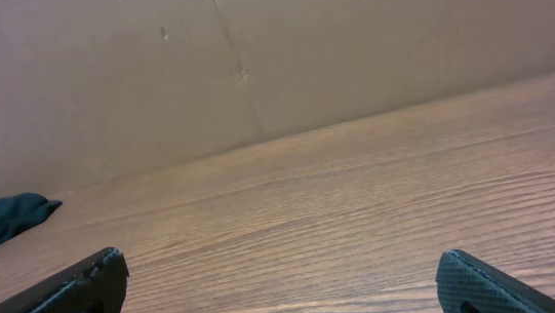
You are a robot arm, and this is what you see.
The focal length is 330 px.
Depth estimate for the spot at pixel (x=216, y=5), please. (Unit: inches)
20.9
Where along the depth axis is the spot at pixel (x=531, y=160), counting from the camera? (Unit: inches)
14.9
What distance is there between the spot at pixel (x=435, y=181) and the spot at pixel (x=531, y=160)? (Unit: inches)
4.3
